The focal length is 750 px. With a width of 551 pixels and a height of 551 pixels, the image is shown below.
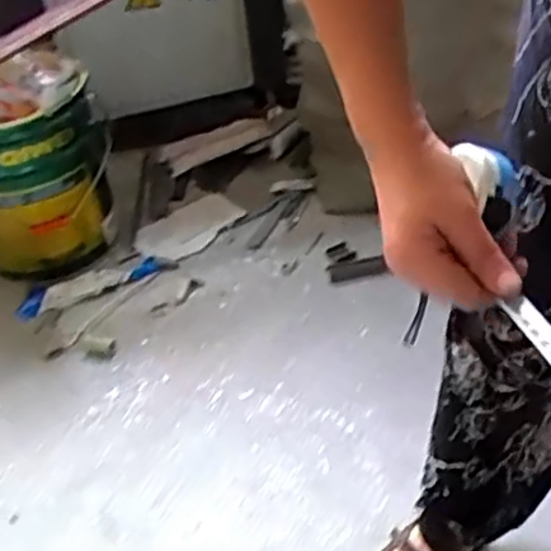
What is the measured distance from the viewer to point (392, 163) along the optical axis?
458 mm

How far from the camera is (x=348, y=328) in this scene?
1255 mm

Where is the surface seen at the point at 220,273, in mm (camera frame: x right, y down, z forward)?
(-103, -3, 1398)

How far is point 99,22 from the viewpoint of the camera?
141.7 cm

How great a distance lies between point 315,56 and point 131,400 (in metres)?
0.77

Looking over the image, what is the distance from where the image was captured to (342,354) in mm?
1211

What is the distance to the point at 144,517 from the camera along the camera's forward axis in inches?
40.15

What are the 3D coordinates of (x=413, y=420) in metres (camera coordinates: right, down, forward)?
(0.198, 0.209, 1.080)

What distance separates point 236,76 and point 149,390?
786 mm

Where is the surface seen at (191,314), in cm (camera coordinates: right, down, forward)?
(-15.0, 6.9, 132.7)

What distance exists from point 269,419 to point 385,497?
0.711ft

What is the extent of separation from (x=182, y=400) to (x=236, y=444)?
13.4 centimetres

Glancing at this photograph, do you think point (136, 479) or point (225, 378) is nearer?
point (136, 479)

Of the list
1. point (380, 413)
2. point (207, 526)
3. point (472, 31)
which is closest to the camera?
point (207, 526)

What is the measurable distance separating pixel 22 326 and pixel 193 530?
530 millimetres

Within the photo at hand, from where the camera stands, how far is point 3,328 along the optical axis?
52.58 inches

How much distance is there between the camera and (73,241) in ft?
4.59

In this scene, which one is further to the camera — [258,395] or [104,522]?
[258,395]

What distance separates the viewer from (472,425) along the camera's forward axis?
0.73 metres

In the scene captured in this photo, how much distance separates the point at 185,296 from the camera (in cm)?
135.8

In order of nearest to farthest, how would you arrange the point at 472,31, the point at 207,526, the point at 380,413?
the point at 207,526, the point at 380,413, the point at 472,31

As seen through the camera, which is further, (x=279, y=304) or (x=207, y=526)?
(x=279, y=304)

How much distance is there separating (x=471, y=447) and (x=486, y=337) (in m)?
0.15
